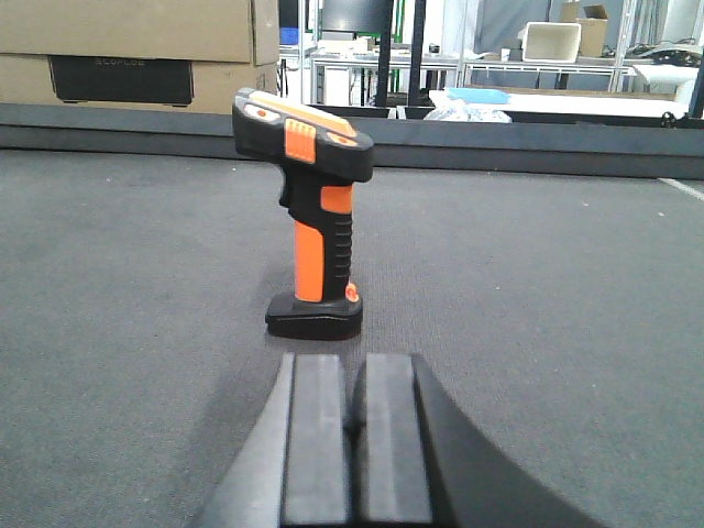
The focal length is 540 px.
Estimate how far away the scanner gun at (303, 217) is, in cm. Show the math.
Real size ≈ 17.8 cm
Endpoints: (303, 105), (303, 337)
Size in pixels = 337 - 105 = 232 px
Depth = focal length * real size / size in pixels = 540 * 17.8 / 232 = 41.4 cm
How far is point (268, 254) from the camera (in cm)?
58.4
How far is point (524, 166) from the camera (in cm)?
94.2
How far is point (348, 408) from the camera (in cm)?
9.5
